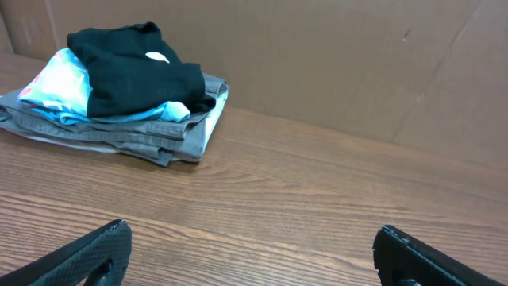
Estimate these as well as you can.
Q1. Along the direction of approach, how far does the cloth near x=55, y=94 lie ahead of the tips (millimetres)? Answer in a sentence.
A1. Ignoring sideways offset, the cloth near x=55, y=94 is ahead of the fingertips along the gripper's axis by 230 mm.

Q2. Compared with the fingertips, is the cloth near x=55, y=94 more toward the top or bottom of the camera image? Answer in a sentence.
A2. The cloth near x=55, y=94 is closer to the top edge than the fingertips.

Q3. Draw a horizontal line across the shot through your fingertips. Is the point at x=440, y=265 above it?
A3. No.

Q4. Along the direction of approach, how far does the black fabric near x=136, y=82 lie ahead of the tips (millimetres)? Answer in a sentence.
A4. Ignoring sideways offset, the black fabric near x=136, y=82 is ahead of the fingertips along the gripper's axis by 247 mm.

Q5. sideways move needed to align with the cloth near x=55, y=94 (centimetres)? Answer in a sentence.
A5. The lateral move that lines the hand up with the cloth near x=55, y=94 is 23.9 cm left.

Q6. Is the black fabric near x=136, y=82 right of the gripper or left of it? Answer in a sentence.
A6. In this image, the black fabric near x=136, y=82 sits on the gripper's left.

